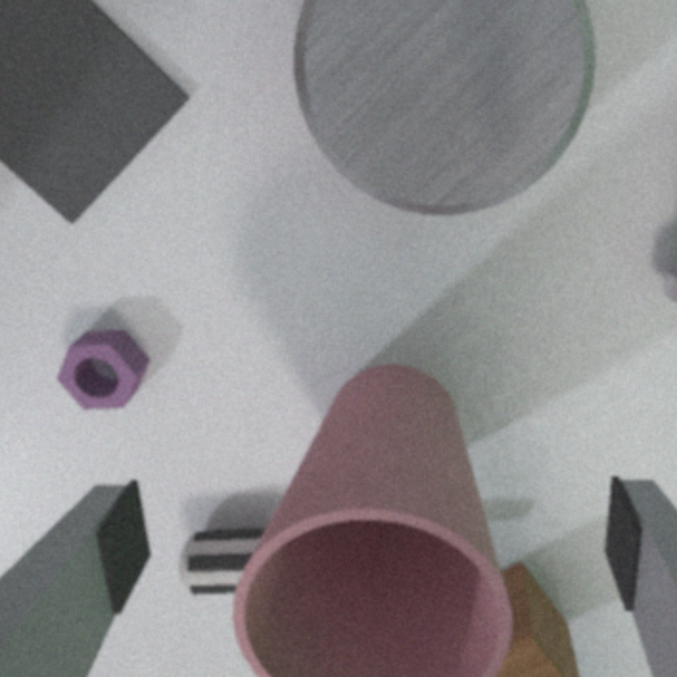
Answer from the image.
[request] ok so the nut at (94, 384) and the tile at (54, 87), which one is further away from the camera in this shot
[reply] It would be the nut.
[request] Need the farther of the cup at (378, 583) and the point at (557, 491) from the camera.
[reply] That would be the point at (557, 491).
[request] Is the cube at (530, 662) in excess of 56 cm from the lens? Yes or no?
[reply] no
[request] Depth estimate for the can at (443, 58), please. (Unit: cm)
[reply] It's about 18.1 cm away.
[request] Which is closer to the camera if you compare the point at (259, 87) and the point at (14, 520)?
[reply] Going with the point at (259, 87).
